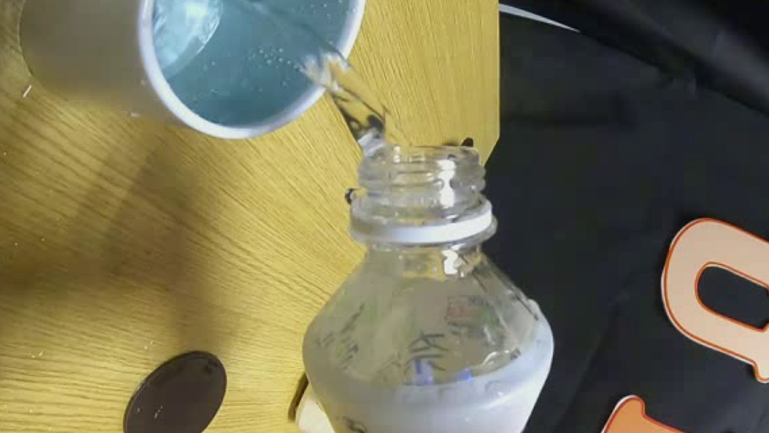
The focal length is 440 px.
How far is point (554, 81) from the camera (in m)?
0.93
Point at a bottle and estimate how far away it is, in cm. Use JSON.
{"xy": [425, 390], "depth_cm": 8.1}
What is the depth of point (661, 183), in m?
0.82
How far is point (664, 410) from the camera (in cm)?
63.3
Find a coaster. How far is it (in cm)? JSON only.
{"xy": [175, 403], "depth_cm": 26.2}
